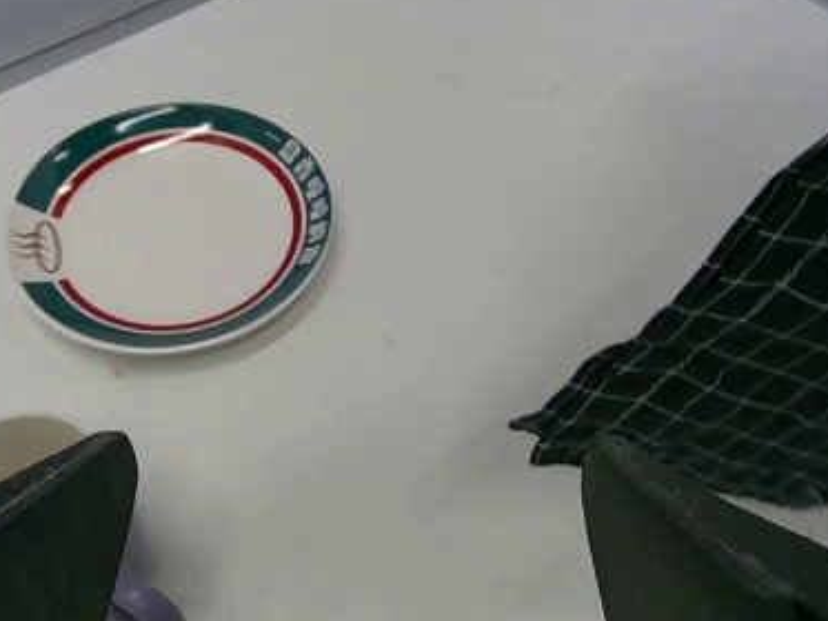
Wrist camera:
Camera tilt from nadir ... 35°
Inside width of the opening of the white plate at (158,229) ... 18.4 centimeters
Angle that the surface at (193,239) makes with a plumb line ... 89°
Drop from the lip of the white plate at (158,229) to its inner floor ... 1.7 centimeters
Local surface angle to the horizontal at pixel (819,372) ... 82°
